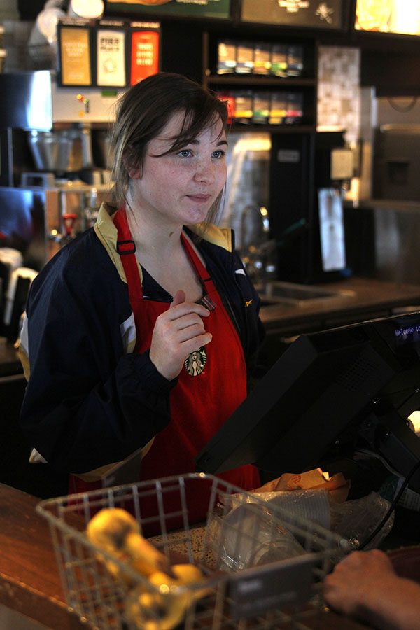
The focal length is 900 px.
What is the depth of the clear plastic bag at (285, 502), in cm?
150.6
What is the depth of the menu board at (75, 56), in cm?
349.2
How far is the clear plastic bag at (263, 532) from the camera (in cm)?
131.7
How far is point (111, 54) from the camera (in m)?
3.617
